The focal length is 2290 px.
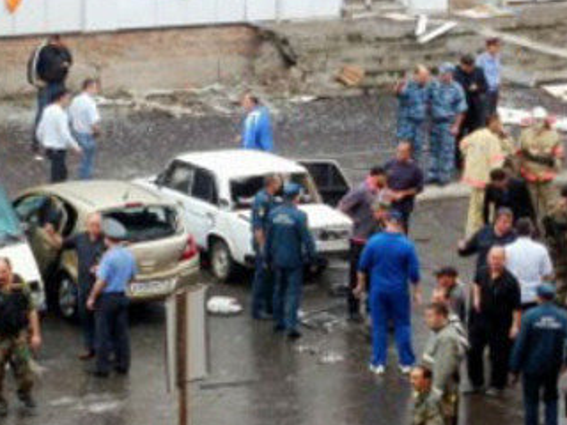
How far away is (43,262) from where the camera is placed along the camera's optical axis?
81.3 feet

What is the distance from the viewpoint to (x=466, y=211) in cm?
2984

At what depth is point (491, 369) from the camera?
22.6 m

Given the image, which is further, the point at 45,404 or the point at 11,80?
the point at 11,80

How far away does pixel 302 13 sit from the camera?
37579mm

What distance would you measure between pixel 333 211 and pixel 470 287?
1.85m

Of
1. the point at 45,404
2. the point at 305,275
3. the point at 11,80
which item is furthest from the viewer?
the point at 11,80

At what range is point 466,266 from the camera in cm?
2726

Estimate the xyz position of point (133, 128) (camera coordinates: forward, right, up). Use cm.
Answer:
(3386, -221, 124)

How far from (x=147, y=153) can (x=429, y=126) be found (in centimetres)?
429

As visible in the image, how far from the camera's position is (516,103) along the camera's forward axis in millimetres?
36389

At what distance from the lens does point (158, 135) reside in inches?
1314

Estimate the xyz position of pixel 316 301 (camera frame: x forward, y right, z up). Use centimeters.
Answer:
(2559, 36, -100)

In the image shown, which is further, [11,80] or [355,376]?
[11,80]

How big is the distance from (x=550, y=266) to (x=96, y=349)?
4566 millimetres

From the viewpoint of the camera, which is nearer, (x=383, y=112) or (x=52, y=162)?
(x=52, y=162)

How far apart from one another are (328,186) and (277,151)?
4.86 meters

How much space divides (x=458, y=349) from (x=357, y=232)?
554cm

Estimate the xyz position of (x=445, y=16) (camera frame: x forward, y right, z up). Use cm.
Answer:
(3874, 273, 330)

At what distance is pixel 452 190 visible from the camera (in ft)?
101

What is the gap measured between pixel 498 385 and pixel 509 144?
18.7 feet

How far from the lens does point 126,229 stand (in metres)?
24.5

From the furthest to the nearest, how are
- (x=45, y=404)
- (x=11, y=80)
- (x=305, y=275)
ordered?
(x=11, y=80)
(x=305, y=275)
(x=45, y=404)
